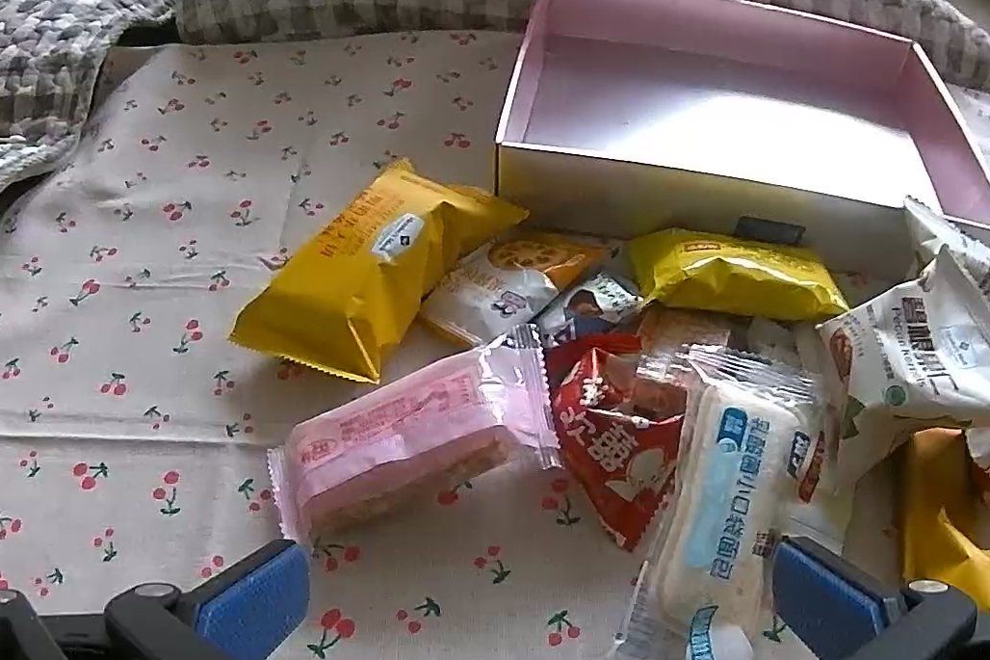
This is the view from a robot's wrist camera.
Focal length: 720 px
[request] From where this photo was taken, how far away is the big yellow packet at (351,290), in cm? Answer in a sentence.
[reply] The big yellow packet at (351,290) is at a depth of 26.3 cm.
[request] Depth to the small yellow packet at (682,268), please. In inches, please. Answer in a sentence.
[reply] The depth of the small yellow packet at (682,268) is 10.8 in.
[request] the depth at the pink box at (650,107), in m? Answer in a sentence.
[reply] The distance between the lens and the pink box at (650,107) is 0.394 m.
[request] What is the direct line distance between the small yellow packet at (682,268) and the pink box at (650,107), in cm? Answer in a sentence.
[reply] The 3D distance between the small yellow packet at (682,268) and the pink box at (650,107) comes to 16.6 cm.
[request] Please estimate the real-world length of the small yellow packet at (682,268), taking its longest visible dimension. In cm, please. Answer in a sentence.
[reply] Judging from the image, the small yellow packet at (682,268) is about 8.9 cm long.
